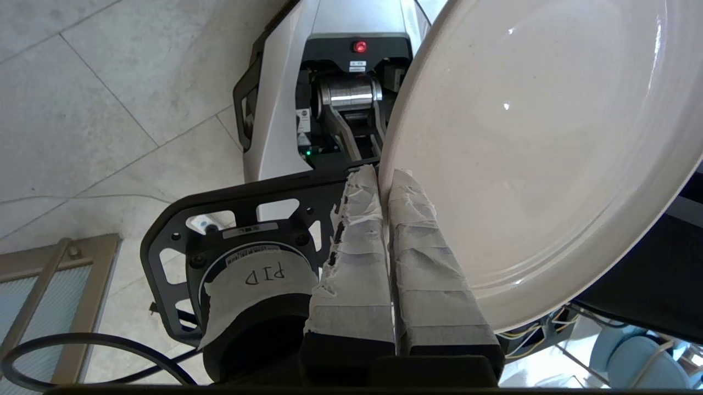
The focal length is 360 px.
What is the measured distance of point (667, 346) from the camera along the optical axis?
1717mm

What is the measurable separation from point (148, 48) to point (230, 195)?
0.805 meters

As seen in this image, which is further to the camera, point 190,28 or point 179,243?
point 190,28

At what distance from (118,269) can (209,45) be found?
2.429ft

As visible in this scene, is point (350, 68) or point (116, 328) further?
point (116, 328)

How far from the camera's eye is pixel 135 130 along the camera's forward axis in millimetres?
936

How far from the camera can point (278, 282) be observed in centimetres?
22.6

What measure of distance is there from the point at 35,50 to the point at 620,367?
2.761 metres

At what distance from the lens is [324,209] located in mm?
297

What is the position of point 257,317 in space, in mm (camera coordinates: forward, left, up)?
(205, 54, -67)

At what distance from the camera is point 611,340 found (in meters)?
1.983

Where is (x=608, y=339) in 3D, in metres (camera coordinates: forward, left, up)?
(1.985, -1.436, -0.779)

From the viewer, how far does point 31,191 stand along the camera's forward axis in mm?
915

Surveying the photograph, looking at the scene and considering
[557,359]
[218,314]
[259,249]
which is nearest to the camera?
[218,314]

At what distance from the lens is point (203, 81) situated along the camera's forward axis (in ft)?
3.102

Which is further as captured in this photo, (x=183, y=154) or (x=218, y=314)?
(x=183, y=154)

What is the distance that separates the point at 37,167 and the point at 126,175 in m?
0.192

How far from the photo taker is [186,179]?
1055mm

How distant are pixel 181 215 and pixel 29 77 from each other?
34.28 inches

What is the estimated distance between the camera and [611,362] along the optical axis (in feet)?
6.569

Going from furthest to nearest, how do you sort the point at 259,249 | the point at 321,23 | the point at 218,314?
the point at 321,23 → the point at 259,249 → the point at 218,314

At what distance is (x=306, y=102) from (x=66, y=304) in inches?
28.82

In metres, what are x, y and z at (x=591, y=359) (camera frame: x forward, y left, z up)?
(2.115, -1.428, -0.948)
